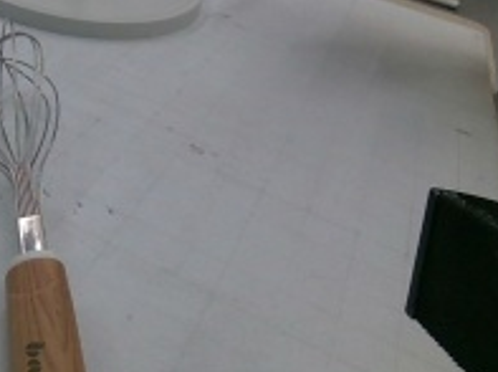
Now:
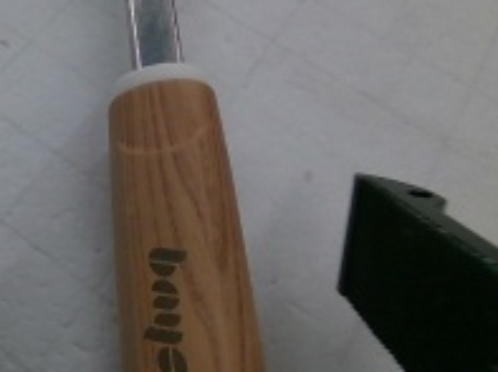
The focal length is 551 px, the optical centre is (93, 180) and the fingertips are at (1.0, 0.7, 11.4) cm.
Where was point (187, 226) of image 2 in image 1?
[45, 330]
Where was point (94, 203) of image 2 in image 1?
out of view
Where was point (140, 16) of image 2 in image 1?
[24, 228]
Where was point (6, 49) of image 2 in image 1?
out of view
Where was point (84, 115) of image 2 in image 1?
out of view
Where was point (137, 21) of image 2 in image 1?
[22, 230]
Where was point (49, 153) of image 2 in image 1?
out of view
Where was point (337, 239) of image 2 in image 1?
[148, 351]
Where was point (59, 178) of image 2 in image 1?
out of view
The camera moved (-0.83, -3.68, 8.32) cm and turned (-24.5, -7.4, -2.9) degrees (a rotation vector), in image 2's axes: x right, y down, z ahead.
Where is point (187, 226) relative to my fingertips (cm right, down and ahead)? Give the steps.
In image 1: (45, 330)
Lens distortion: small
Without the rotation = (45, 330) rotated by (24.5, 7.4, 2.9) degrees = (116, 89)
Parallax in y = 89 - 226 = -137 px
Pixels from centre = 89 - 180 = -91 px
Depth = (focal length * move down - pixels from centre * move ahead) / parallax = (551 * (-3.68) - (-91) * 8.32) / (-137) = (-2027.68 - (-757.12)) / (-137) = -1270.56 / (-137) = 9.3 cm
Right of the camera = (x - centre x) * depth / focal length = (187 - 93) * 9.3 / 551 = 1.6 cm
Down from the camera = (y - centre y) * depth / focal length = (226 - 180) * 9.3 / 551 = 0.8 cm
Offset = (right, down, depth) - fingertips = (1.6, 0.8, 9.3) - (1.0, 0.7, 11.4) = (0.6, 0.1, -2.1) cm
Between the fingers? yes
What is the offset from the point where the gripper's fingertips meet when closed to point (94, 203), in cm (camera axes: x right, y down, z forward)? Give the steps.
In image 1: out of view, so can't triangulate
Estimated depth: about 11.9 cm
Right of the camera = (x - centre x) * depth / focal length = (94 - 93) * 11.9 / 551 = 0.0 cm
Down from the camera = (y - centre y) * depth / focal length = (203 - 180) * 11.9 / 551 = 0.5 cm
Offset = (right, down, depth) - fingertips = (0.0, 0.5, 11.9) - (1.0, 0.7, 11.4) = (-1.0, -0.2, 0.5) cm
Between the fingers? maybe
